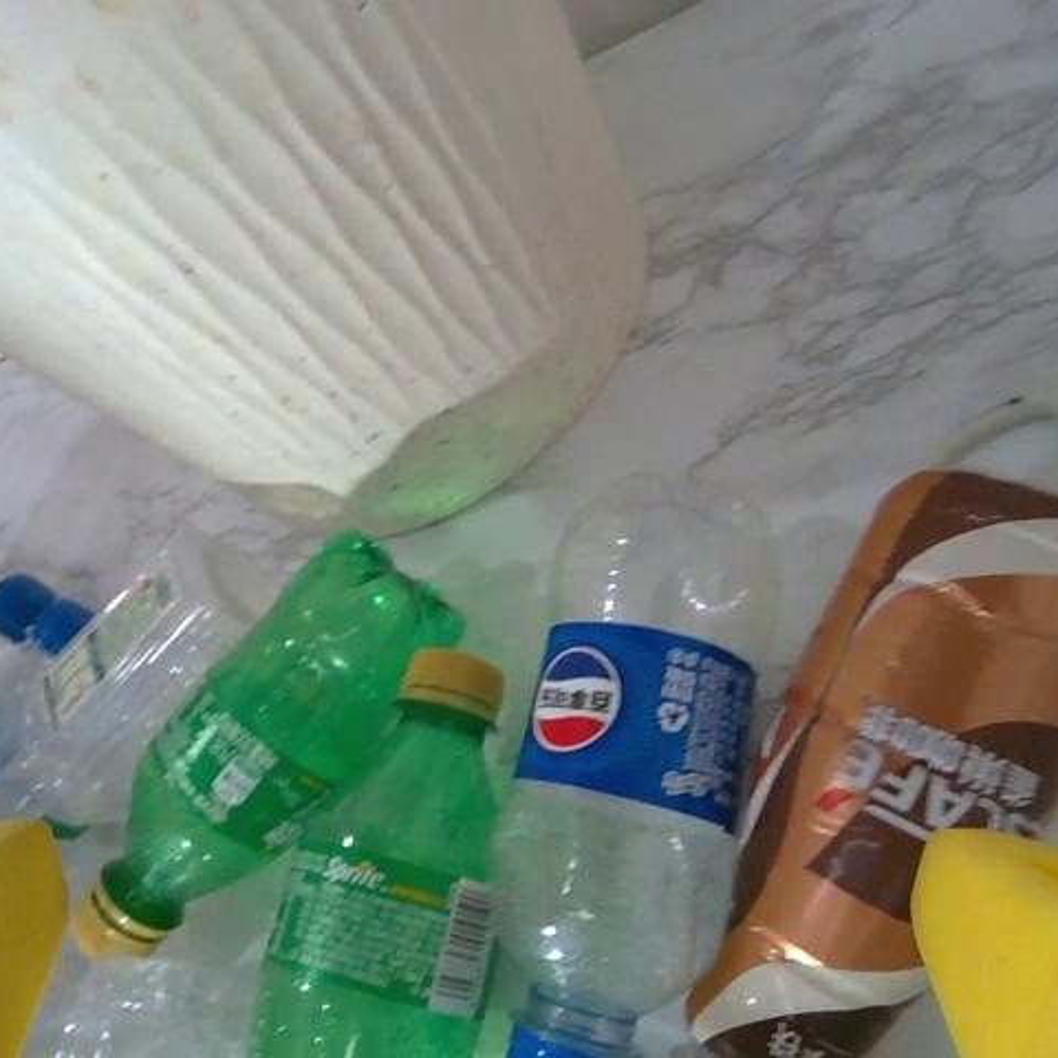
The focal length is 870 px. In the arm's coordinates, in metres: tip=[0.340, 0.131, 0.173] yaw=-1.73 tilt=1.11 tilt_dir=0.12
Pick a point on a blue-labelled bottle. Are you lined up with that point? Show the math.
Blue-labelled bottle: pixel (629, 750)
Where the gripper would land, going straight down: (779, 997)
Offset right in the picture ≈ -0.021 m
Offset up in the picture ≈ 0.051 m
Picture right, in the arm's axes = (cos(yaw), sin(yaw)) = (cos(-1.73), sin(-1.73)) = (-0.159, -0.987)
Picture up, in the arm's axes = (-sin(yaw), cos(yaw)) = (0.987, -0.159)
Move = offset right × picture right + offset up × picture up = -0.021 × (-0.159, -0.987) + 0.051 × (0.987, -0.159) = (0.054, 0.013) m
New position = tip + move = (0.340, 0.131) + (0.054, 0.013) = (0.394, 0.144) m
Distance to move = √(0.054² + 0.013²) = 0.056 m
Lined up (within 0.02 m)? 0.056 ≥ 0.02, so no
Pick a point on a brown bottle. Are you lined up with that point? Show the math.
Brown bottle: pixel (907, 728)
Where the gripper would land, going straight down: (779, 997)
Offset right in the picture ≈ 0.039 m
Offset up in the picture ≈ 0.044 m
Picture right, in the arm's axes = (cos(yaw), sin(yaw)) = (cos(-1.73), sin(-1.73)) = (-0.159, -0.987)
Picture up, in the arm's axes = (-sin(yaw), cos(yaw)) = (0.987, -0.159)
Move = offset right × picture right + offset up × picture up = 0.039 × (-0.159, -0.987) + 0.044 × (0.987, -0.159) = (0.037, -0.045) m
New position = tip + move = (0.340, 0.131) + (0.037, -0.045) = (0.377, 0.086) m
Distance to move = √(0.037² + (-0.045)²) = 0.058 m
Lined up (within 0.02 m)? 0.058 ≥ 0.02, so no
